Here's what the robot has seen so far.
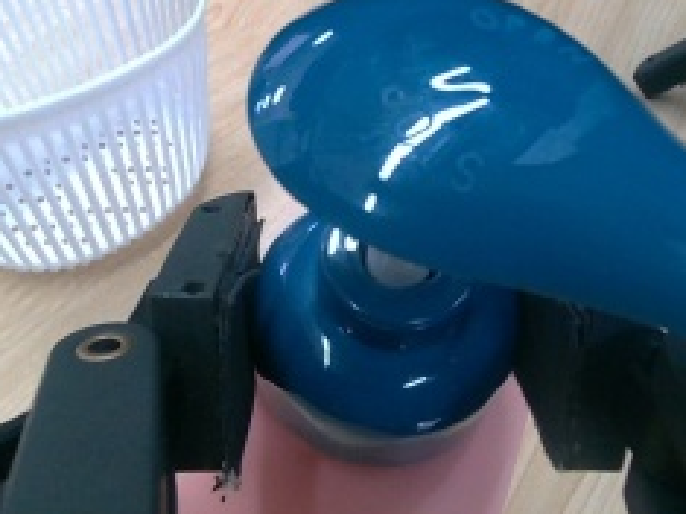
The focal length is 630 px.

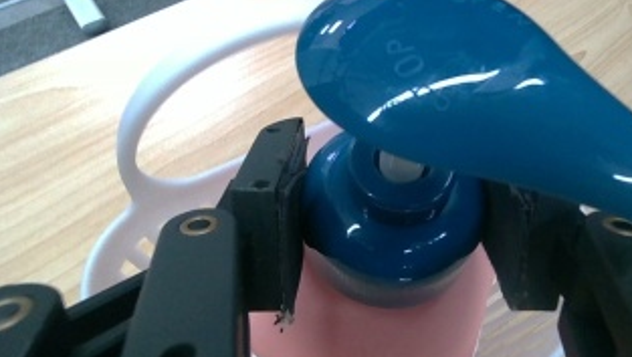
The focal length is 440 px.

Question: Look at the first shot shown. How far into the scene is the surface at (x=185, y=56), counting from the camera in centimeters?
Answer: About 23cm from the camera.

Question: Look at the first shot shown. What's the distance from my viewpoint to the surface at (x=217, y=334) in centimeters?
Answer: The depth is 8cm.

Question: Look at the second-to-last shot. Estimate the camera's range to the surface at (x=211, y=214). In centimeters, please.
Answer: It's about 10cm away.

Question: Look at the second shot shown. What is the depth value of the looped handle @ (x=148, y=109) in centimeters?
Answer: Around 11cm.

